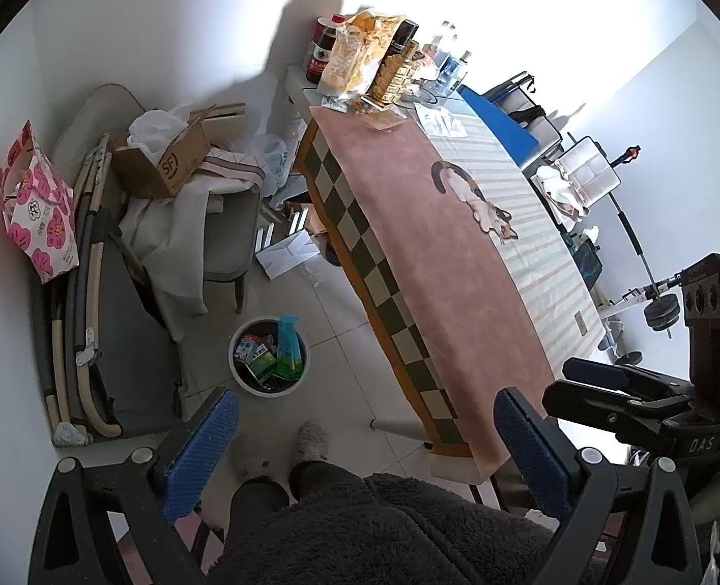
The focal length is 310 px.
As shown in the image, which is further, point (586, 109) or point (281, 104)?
point (586, 109)

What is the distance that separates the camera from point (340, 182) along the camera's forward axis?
0.70m

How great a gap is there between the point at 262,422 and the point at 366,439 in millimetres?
423

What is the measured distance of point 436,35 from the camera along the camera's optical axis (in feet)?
2.73

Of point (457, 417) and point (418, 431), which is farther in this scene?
point (418, 431)

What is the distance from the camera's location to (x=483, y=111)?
120.3 centimetres

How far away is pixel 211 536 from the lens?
27.71 inches

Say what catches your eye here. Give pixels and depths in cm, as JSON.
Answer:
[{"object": "table", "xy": [428, 269], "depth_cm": 63.8}, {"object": "blue bag", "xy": [288, 348], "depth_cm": 91.1}]

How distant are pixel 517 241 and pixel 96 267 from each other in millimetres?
998

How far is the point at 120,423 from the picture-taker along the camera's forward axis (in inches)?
16.70

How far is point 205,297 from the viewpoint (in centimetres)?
114.1

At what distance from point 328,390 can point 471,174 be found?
3.074 feet

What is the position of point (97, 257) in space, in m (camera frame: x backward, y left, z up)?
(-0.406, 0.462, 0.064)

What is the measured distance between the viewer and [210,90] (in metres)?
0.72

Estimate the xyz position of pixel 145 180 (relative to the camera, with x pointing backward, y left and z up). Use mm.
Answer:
(-583, 509, 268)

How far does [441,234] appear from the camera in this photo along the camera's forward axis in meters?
0.69

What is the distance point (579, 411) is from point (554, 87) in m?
2.09

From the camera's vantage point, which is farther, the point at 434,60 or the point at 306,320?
the point at 306,320
